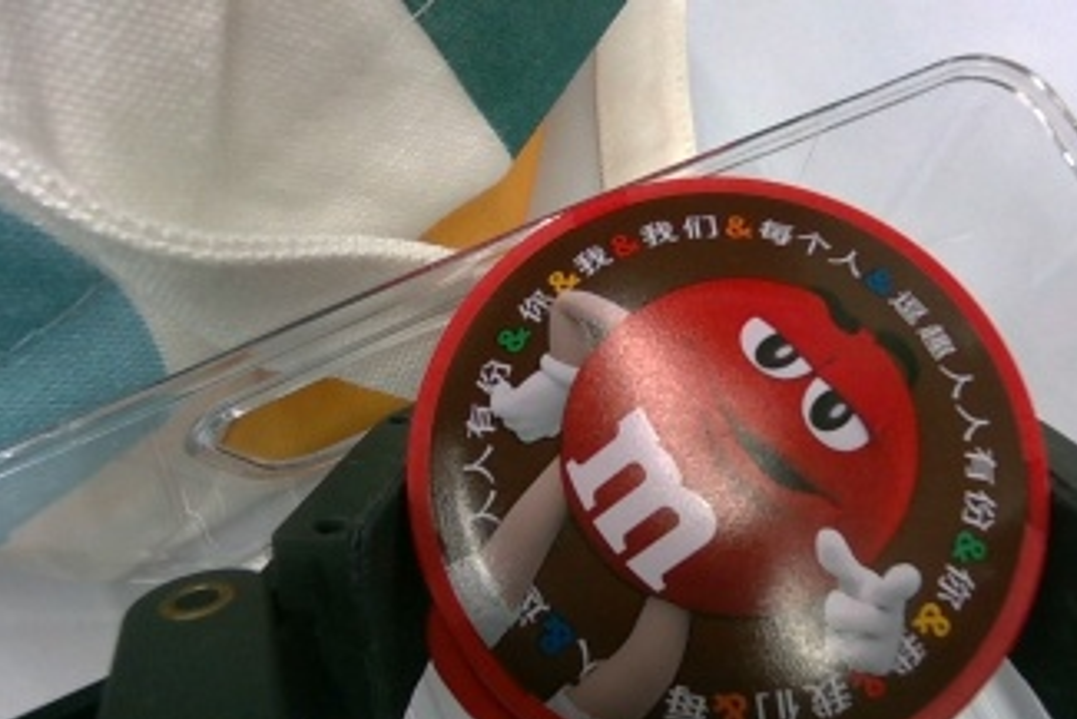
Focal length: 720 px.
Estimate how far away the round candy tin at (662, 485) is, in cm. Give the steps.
Real size: about 6.5 cm
Edges: (412, 485), (1045, 485)
Size in pixels = 1045 - 412 = 633 px
Depth = focal length * real size / size in pixels = 720 * 6.5 / 633 = 7.4 cm
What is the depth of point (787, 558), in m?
0.071
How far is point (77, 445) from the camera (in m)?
0.090
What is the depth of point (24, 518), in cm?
9.9
